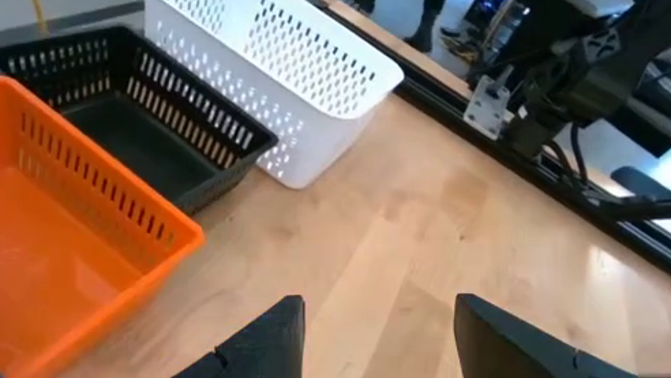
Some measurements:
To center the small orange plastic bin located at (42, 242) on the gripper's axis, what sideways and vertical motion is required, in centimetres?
Left 18.0 cm, down 3.6 cm.
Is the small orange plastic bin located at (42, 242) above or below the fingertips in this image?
Above.
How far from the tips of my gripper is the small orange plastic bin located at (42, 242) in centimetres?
About 23.0 cm.
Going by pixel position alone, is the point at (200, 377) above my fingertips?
No.
